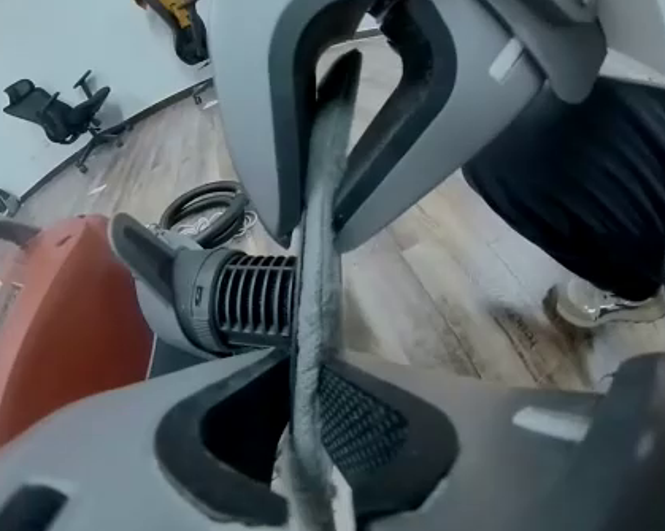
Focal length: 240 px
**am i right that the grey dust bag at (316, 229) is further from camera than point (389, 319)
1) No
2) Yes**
1

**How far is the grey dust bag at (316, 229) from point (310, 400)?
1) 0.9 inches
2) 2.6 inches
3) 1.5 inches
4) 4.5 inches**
2

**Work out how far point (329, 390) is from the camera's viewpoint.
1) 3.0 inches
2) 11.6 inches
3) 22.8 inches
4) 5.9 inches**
1

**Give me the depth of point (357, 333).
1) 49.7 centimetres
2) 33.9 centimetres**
1

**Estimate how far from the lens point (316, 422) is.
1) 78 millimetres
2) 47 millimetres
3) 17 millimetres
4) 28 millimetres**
1

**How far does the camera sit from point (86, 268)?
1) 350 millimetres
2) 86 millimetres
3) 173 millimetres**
2

